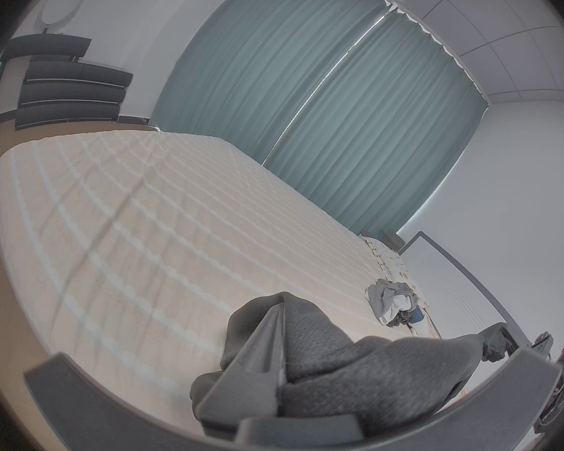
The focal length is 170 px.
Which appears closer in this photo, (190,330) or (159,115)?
(190,330)

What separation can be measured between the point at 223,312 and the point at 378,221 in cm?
191.1

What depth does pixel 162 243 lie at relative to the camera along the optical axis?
0.931ft

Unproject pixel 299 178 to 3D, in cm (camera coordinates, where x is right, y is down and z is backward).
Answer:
(18.1, -48.5, -168.8)

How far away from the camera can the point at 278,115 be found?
4.784 ft

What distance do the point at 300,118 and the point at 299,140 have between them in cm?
22.1

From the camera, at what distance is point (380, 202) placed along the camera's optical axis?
1653 mm

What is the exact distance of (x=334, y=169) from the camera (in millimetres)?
1593

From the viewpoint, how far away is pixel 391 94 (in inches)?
46.31

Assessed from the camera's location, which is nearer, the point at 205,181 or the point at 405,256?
the point at 205,181

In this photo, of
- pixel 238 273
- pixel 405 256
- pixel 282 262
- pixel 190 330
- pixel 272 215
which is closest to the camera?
pixel 190 330

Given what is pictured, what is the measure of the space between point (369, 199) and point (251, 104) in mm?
1597

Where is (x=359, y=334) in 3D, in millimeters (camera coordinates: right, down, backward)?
(224, 322, -407)

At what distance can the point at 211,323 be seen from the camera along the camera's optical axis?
234 mm

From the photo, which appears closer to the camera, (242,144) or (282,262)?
(282,262)

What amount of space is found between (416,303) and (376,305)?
20.9cm

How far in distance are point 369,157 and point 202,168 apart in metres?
1.542

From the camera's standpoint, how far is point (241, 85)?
137.2 cm

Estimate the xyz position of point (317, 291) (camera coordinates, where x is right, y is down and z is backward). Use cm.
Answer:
(10.5, 19.6, -46.8)

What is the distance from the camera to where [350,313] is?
1.534 ft

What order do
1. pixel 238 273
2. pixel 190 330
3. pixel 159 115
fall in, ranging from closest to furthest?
pixel 190 330, pixel 238 273, pixel 159 115

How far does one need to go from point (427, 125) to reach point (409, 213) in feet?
3.362

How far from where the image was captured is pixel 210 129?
5.260 feet
